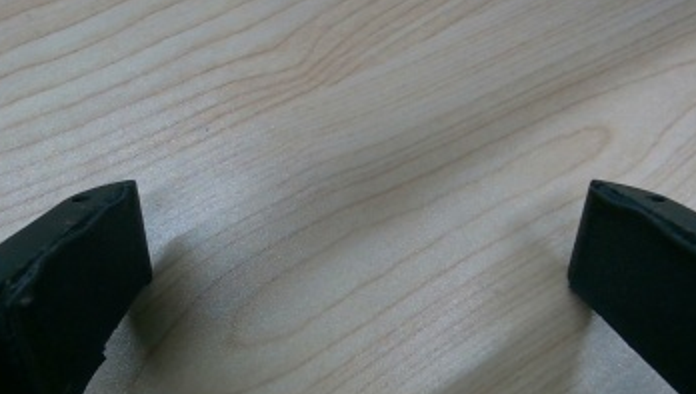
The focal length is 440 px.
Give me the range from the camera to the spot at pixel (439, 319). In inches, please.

3.7 inches

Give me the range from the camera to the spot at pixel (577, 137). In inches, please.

4.5 inches

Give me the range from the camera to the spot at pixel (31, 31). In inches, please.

4.7 inches

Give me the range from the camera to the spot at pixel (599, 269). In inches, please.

3.2 inches

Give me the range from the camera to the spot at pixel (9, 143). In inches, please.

4.1 inches

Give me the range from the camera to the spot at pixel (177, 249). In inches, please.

3.8 inches

